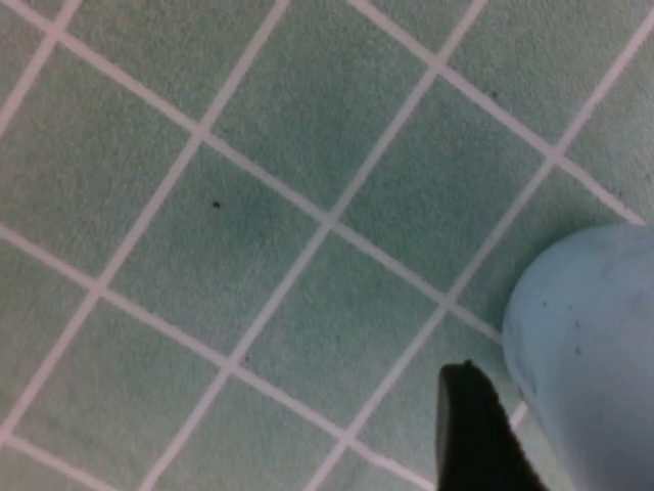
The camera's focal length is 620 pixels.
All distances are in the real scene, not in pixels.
Straight-line distance, point (17, 341) to point (628, 120): 17.1 centimetres.
The Euclidean distance from point (39, 466) to point (385, 313) measures 10.4 centimetres.
The depth of point (224, 179) is 16.2 centimetres.
The distance from the camera to point (39, 466) comes out to 17.2 centimetres.
Point (209, 183) lies at roughly 16.2 centimetres from the camera.
